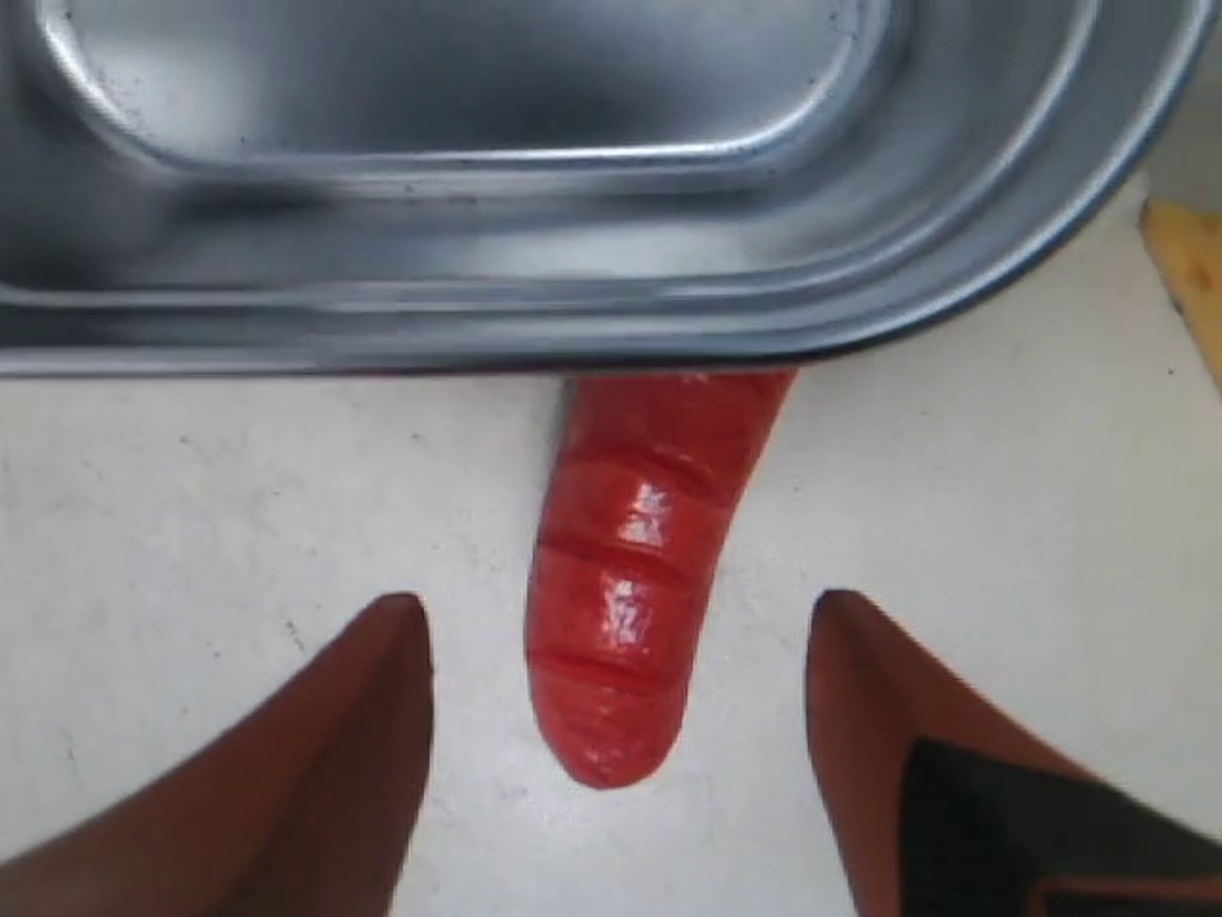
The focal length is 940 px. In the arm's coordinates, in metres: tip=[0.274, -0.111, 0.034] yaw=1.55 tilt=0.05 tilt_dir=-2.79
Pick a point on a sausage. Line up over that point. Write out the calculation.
Sausage: at (659, 449)
Where the gripper would land: (621, 617)
Offset right in the image ~ 0.004 m
Offset up in the image ~ 0.025 m
Image right, in the arm's axes = (cos(yaw), sin(yaw)) = (cos(1.55), sin(1.55)) = (0.021, 1.000)
Image up, in the arm's axes = (-sin(yaw), cos(yaw)) = (-1.000, 0.021)
Move = offset right * image right + offset up * image up = 0.004 * (0.021, 1.000) + 0.025 * (-1.000, 0.021) = (-0.025, 0.005) m
Target = tip + move = (0.274, -0.111) + (-0.025, 0.005) = (0.249, -0.106) m
Length of the move = sqrt((-0.025)**2 + 0.005**2) = 0.025 m
Lined up before the move (within 0.02 m)? 0.025 >= 0.02, so no
